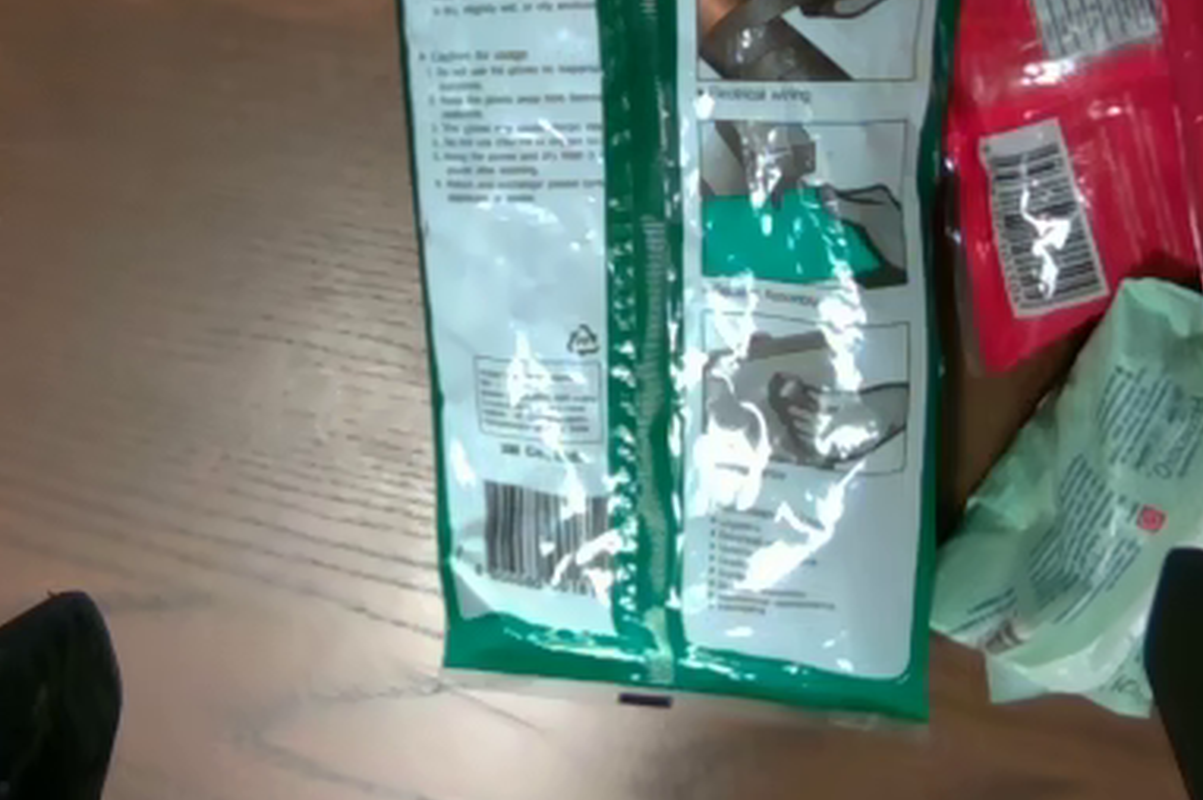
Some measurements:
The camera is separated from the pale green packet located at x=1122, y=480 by 0.231 m.
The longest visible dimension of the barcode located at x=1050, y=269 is 0.043 m.
